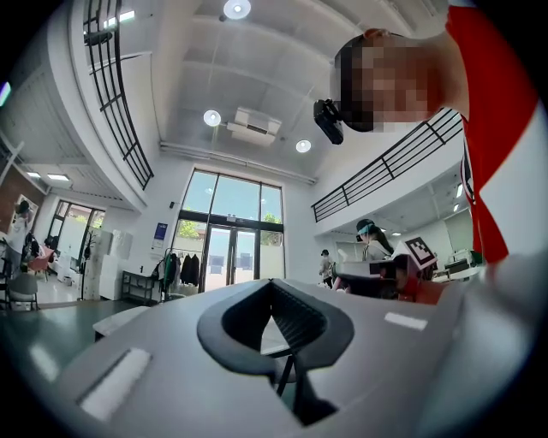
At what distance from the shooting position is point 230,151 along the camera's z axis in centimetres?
440.6

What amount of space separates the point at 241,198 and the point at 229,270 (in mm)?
2438

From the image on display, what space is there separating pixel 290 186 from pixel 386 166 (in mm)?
3426

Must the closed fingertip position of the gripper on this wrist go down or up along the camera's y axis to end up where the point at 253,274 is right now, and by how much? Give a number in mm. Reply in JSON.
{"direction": "down", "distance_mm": 1635}

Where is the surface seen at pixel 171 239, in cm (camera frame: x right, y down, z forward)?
(-263.5, 59.3, 285.2)

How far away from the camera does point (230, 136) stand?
13.649 ft

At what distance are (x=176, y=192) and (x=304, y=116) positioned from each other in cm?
475.3

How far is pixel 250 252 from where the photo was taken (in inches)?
151.11

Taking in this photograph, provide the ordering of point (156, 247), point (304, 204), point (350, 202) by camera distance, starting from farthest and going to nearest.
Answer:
point (304, 204), point (350, 202), point (156, 247)

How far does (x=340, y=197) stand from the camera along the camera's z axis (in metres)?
4.058

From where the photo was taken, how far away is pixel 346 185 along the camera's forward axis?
3.873m

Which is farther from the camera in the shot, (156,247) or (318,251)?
(318,251)

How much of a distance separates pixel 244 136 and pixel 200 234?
334.0 centimetres

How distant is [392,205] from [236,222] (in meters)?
4.648

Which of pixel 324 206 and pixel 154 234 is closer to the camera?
pixel 154 234

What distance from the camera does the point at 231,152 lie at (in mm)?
4402

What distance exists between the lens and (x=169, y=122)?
288.5 cm

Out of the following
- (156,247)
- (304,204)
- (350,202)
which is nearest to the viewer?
(156,247)

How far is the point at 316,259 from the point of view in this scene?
4388 mm

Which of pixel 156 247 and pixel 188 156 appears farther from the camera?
pixel 188 156

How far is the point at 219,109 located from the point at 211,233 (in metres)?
4.033

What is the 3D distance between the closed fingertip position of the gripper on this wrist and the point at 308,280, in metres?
4.533

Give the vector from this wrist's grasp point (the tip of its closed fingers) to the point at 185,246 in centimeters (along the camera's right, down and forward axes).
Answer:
(-239.5, 75.6, 299.5)

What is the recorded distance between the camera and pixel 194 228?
3398mm

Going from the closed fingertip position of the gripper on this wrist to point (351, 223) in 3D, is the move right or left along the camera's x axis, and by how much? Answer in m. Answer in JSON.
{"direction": "right", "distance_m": 2.563}

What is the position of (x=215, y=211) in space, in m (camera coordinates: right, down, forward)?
(-1.791, -0.177, 3.847)

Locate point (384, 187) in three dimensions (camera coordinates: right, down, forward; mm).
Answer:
(2931, -781, 2738)
